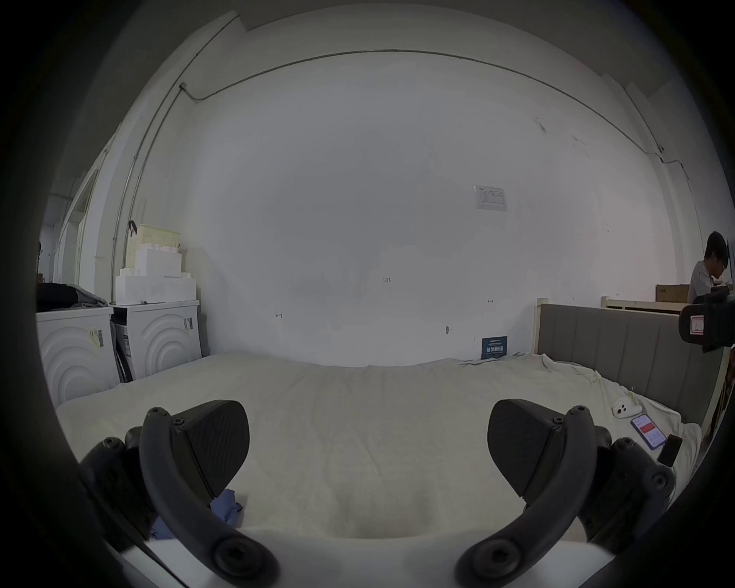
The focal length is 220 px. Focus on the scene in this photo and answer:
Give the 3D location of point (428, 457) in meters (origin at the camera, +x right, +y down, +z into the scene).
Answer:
(0.142, 0.384, 0.406)

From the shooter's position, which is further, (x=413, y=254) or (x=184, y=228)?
(x=184, y=228)

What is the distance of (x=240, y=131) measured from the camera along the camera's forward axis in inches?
48.94

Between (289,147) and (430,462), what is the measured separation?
5.797ft

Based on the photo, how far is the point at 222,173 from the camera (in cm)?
125.7

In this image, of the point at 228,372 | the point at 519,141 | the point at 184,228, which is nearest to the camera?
the point at 228,372

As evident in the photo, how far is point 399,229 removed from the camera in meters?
1.171

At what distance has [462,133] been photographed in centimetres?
112.0

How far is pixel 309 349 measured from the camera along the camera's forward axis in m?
1.214

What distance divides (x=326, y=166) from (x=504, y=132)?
1.329m

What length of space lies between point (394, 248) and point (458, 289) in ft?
1.392

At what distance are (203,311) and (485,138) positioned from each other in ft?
7.706

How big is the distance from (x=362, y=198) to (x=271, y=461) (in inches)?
49.52

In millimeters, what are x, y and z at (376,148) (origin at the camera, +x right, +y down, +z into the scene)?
(49, -920, 1168)

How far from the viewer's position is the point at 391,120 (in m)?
1.155

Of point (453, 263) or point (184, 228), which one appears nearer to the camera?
point (453, 263)

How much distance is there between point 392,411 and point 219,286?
1.343 metres

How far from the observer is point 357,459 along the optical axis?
1.351ft

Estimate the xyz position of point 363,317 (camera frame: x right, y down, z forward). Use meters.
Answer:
(-0.026, 0.123, 1.189)

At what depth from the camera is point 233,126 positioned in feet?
4.100

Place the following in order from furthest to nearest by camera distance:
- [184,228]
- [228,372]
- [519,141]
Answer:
[184,228]
[519,141]
[228,372]

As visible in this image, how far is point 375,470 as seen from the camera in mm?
373
